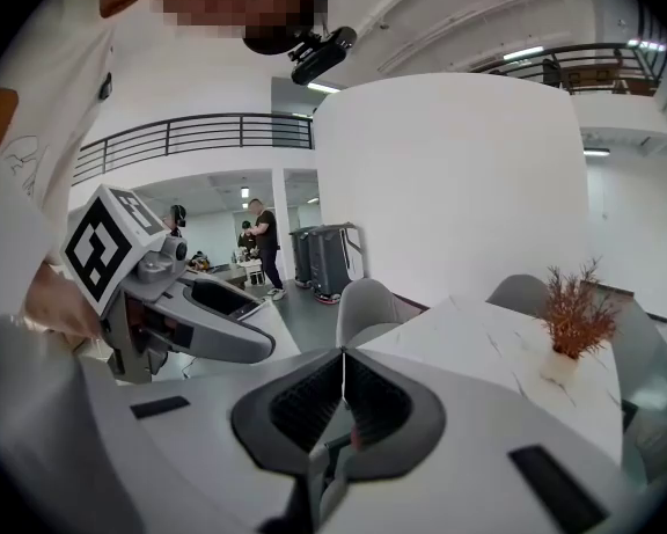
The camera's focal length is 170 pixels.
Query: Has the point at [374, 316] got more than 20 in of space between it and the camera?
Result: Yes.
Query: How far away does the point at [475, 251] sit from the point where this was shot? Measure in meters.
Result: That's 1.283 m.
